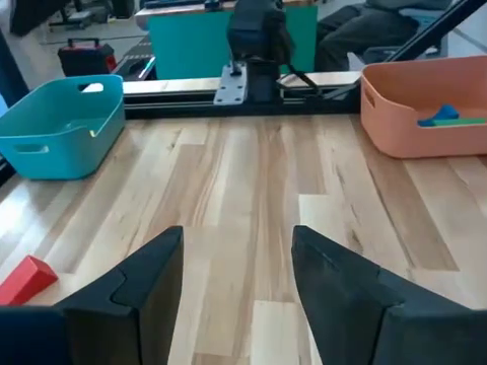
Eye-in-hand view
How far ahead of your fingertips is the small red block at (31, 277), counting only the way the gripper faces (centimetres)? About 15.9 cm.
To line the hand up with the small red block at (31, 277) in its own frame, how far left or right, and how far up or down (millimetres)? 177 mm left; 129 mm down.
